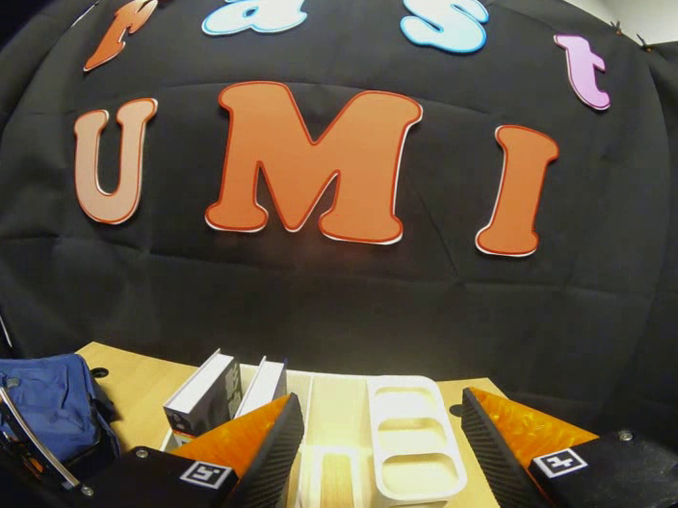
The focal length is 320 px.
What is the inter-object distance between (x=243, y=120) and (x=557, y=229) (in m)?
0.677

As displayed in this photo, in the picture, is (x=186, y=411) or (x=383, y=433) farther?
(x=383, y=433)

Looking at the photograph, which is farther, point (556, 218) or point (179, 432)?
point (556, 218)

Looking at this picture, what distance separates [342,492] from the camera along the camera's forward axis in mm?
321

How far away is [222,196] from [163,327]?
38.2cm

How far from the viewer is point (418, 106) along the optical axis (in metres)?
0.484

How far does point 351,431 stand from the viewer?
42.7 centimetres

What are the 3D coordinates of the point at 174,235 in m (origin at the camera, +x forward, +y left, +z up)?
(0.565, 0.333, 0.044)

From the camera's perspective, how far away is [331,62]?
0.478 metres

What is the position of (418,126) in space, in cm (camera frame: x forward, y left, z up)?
(50.0, -13.7, 26.0)

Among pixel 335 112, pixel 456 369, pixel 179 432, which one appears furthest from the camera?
pixel 456 369

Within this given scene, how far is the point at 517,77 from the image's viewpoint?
1.535ft

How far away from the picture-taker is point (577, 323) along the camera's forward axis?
0.584 meters

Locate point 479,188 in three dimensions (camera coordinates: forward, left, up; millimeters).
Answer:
(526, -259, 142)

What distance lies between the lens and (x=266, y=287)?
1.948 ft

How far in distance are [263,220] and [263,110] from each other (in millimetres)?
233

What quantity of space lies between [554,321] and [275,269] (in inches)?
25.17

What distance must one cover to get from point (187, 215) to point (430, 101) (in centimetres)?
52.0

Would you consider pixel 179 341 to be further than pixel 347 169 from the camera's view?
Yes

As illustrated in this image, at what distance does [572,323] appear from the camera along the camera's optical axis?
1.917 ft

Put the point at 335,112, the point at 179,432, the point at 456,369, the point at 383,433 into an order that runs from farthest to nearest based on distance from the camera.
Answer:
1. the point at 456,369
2. the point at 335,112
3. the point at 383,433
4. the point at 179,432

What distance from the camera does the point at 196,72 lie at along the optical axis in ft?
1.550

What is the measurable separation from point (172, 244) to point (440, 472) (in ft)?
2.047
